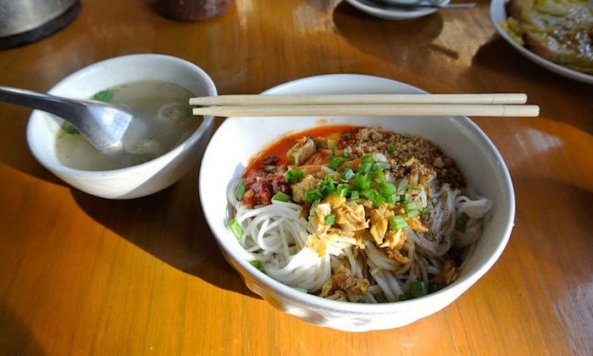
**Identify whichever of the bowl of noodles located at (357, 207) and the spot at pixel (269, 126) lies farther from the camera.**
spot at pixel (269, 126)

**How far back from the lens is the wooden chopstick located at (368, 111)? (Unit: cm)**
34.1

**How far from the camera would you say the pair of chopsticks is? (Unit: cm)**
34.2

**How far back from the lens is the spot at pixel (130, 302)? (Unit: cm)**
34.1

**Please report the distance between the lens and the spot at pixel (461, 146). (Unit: cm)**
35.9

**Can you tell how far the spot at pixel (398, 231) is from the camera? (Unit: cm)**
31.7

